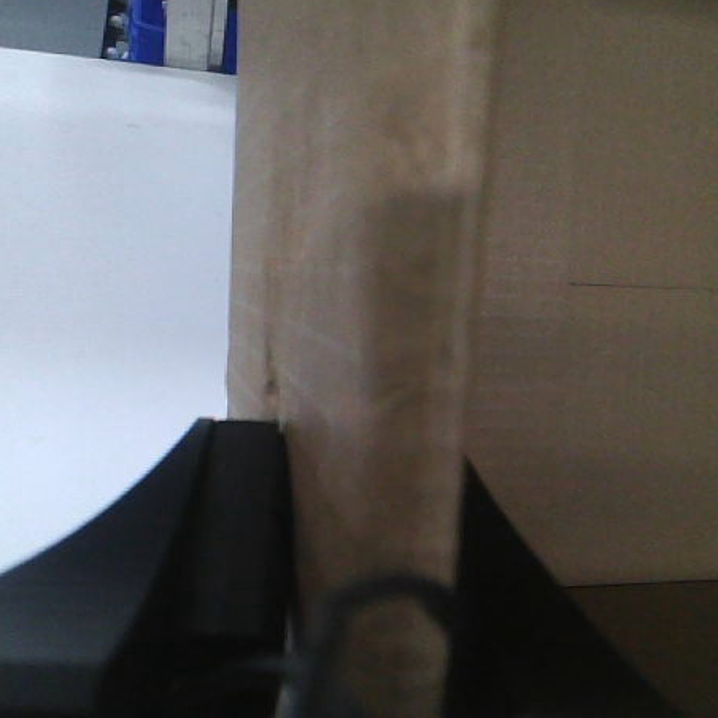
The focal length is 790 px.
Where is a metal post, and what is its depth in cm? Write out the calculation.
Location: (197, 10)
Endpoints: (166, 10), (226, 14)
Size in the image = √((226 − 166)² + (14 − 10)²) = 60 px
Real size ≈ 5.5 cm
Distance from the camera = focal length × real size / size in the image = 790 × 5.5 / 60 = 72.4 cm
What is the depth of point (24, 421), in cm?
50.3
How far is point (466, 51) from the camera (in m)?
0.066
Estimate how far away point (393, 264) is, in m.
0.073
